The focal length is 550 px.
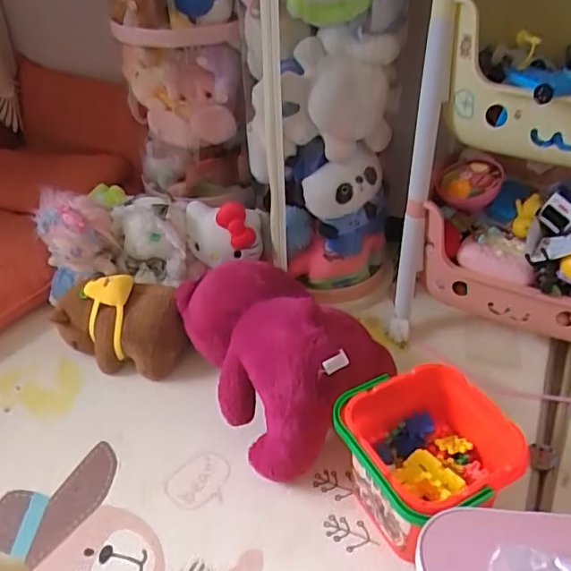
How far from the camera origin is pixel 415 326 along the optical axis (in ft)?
3.347

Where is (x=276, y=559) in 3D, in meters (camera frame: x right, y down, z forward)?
(-0.011, 0.345, 0.697)

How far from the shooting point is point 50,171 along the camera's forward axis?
1.388 m

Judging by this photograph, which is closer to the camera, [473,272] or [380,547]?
[380,547]

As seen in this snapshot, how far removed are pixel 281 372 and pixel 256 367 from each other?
43mm

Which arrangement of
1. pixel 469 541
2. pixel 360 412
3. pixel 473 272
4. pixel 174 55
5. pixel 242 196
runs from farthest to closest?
pixel 242 196 → pixel 174 55 → pixel 473 272 → pixel 360 412 → pixel 469 541

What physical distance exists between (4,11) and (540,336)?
1.551m

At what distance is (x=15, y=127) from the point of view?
152.1cm

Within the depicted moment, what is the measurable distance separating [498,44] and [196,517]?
776mm

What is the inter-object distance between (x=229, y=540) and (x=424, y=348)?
46.0 centimetres

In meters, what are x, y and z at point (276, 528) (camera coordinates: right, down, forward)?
(-0.012, 0.318, 0.726)

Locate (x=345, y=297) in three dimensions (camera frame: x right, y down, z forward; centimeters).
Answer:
(11.4, 2.3, 104.3)

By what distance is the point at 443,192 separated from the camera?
0.913m

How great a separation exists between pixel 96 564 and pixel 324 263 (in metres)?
0.591

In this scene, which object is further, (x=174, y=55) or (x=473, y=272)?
(x=174, y=55)

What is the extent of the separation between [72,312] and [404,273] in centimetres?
57.4

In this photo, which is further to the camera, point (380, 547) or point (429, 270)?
point (429, 270)

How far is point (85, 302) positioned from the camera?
0.944 m

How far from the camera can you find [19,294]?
3.495 feet

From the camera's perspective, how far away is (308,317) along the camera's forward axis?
2.400 ft

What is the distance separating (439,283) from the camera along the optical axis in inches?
36.26

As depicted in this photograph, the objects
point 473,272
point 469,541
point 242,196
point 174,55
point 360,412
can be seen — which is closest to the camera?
point 469,541

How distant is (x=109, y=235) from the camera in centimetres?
104.4
